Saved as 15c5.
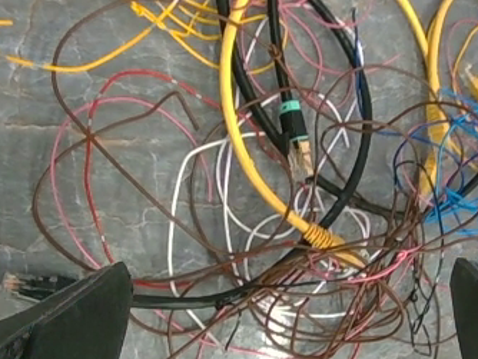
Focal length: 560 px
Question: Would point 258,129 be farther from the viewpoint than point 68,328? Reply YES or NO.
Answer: YES

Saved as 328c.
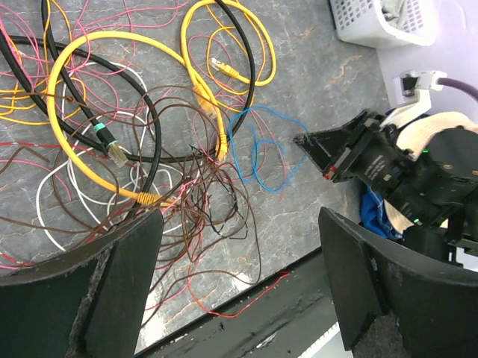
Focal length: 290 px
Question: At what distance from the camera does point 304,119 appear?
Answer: 49.1 centimeters

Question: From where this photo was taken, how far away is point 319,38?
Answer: 55.6 centimeters

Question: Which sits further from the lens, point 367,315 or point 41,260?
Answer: Point 41,260

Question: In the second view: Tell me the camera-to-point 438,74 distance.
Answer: 30.9 centimeters

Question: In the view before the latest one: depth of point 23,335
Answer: 9.8 centimeters

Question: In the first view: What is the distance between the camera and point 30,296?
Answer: 24.7 centimeters

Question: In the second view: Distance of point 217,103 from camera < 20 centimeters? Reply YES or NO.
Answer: NO

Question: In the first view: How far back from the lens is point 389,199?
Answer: 37.4 centimeters

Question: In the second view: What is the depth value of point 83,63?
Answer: 28.2 centimeters

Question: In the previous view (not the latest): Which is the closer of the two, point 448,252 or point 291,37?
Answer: Point 291,37

